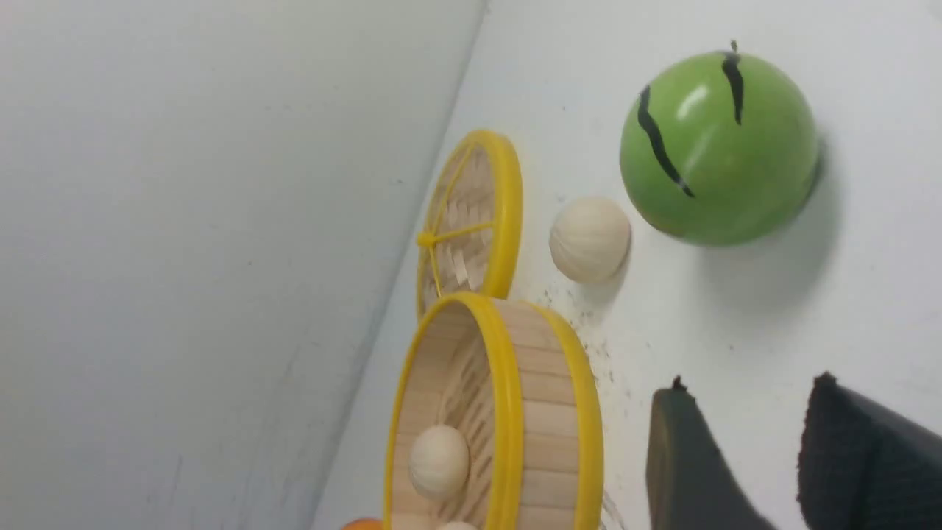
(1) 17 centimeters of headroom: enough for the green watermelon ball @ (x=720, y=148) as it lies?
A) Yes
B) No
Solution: A
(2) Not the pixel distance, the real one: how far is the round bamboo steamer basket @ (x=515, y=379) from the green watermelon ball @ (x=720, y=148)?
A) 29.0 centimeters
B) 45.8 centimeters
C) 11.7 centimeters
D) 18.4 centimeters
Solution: D
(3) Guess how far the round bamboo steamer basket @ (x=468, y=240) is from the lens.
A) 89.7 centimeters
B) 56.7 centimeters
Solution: B
